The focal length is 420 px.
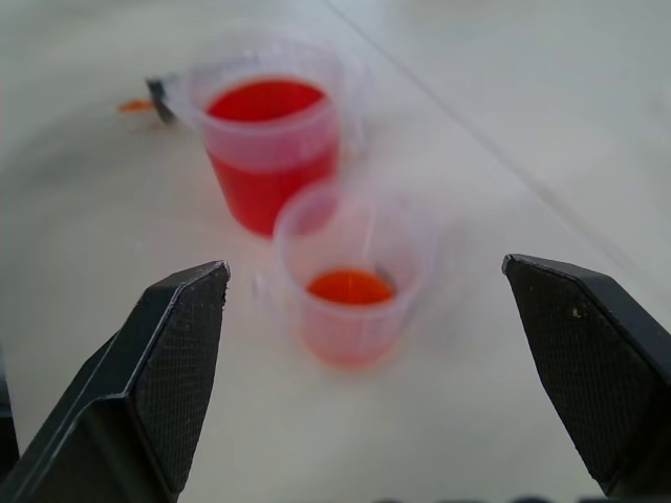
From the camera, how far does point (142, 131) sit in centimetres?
35.9

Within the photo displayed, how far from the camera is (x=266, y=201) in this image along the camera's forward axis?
0.26m

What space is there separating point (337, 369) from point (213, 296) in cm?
16.7

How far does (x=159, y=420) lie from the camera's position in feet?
0.21

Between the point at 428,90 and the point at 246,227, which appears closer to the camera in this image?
the point at 246,227

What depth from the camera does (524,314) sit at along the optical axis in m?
0.09

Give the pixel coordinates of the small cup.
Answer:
(350, 278)

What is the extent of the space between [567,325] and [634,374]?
1.7 cm

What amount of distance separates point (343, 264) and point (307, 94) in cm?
11.3

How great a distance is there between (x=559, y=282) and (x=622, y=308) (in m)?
0.01

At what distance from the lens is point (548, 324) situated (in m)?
0.08

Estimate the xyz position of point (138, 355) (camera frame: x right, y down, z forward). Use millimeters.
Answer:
(-28, 15, 61)

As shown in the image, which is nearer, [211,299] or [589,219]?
[211,299]

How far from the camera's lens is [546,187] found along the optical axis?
32.9 cm

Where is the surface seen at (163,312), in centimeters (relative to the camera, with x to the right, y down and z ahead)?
(-2.8, 1.0, 6.9)

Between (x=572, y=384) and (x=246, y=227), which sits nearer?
(x=572, y=384)

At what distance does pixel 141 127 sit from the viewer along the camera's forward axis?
362 millimetres

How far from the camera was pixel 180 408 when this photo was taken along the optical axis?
7.0cm
